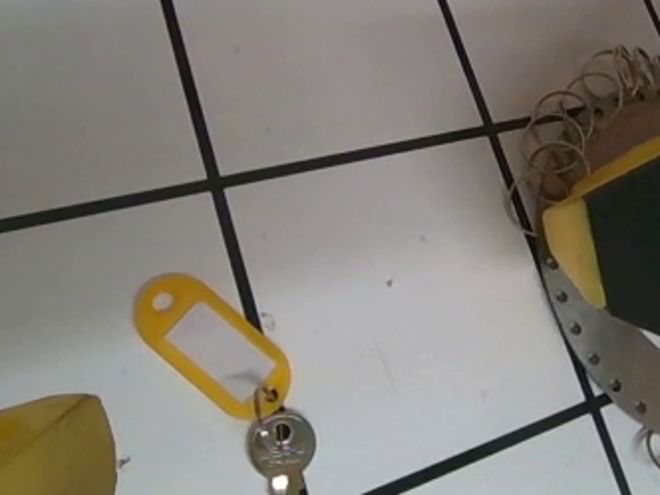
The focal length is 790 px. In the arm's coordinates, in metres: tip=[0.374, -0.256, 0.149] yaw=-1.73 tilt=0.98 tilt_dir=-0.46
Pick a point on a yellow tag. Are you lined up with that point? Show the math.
Yellow tag: pixel (211, 346)
Spot straight below the gripper: (229, 484)
Gap right in the picture ~ -0.009 m
Gap up in the picture ~ 0.035 m
Picture right, in the arm's axes = (cos(yaw), sin(yaw)) = (cos(-1.73), sin(-1.73)) = (-0.159, -0.987)
Picture up, in the arm's axes = (-sin(yaw), cos(yaw)) = (0.987, -0.159)
Move = gap right * picture right + gap up * picture up = -0.009 * (-0.159, -0.987) + 0.035 * (0.987, -0.159) = (0.036, 0.003) m
Target = tip + move = (0.374, -0.256) + (0.036, 0.003) = (0.410, -0.253) m
Length of the move = sqrt(0.036**2 + 0.003**2) = 0.036 m
Lined up (within 0.02 m)? 0.036 >= 0.02, so no
